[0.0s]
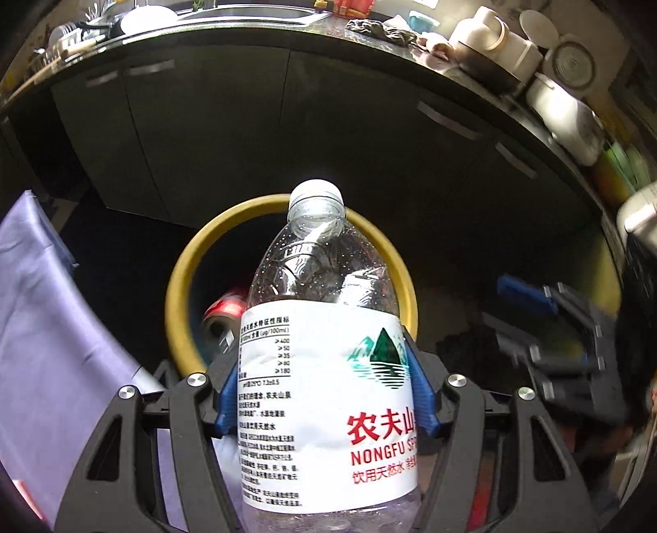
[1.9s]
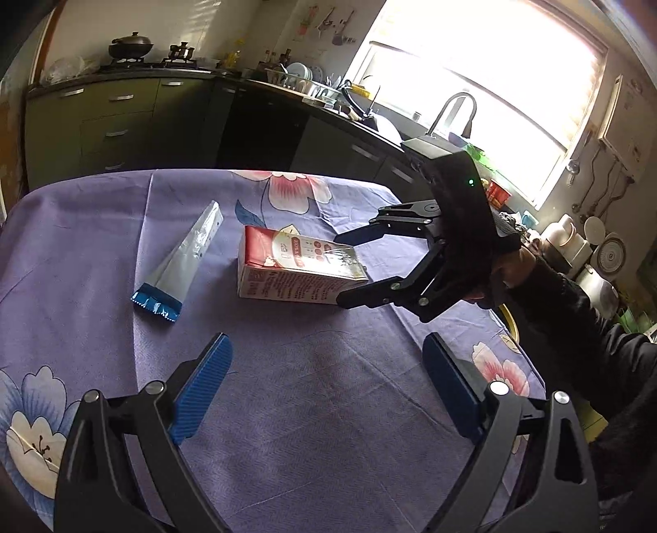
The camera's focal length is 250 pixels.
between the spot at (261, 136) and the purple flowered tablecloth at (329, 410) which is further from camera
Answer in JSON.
{"value": "spot at (261, 136)"}
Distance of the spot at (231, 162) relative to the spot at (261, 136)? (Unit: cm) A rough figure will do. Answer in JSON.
{"value_cm": 31}
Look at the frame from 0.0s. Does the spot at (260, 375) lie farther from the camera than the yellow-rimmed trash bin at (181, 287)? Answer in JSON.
{"value": false}
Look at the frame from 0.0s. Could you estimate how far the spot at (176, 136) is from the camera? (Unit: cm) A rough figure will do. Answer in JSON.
{"value_cm": 49}
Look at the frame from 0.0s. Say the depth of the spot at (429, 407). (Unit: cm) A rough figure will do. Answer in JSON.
{"value_cm": 7}
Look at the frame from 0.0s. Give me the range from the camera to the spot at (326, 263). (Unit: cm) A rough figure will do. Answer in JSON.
{"value_cm": 10}
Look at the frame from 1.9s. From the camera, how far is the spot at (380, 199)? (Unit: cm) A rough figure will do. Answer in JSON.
{"value_cm": 48}
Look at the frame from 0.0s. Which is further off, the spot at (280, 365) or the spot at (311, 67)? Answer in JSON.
{"value": "spot at (311, 67)"}
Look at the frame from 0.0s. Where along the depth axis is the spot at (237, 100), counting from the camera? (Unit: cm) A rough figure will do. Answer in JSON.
{"value_cm": 41}
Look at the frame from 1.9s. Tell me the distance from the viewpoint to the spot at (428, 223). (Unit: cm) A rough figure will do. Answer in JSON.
{"value_cm": 23}
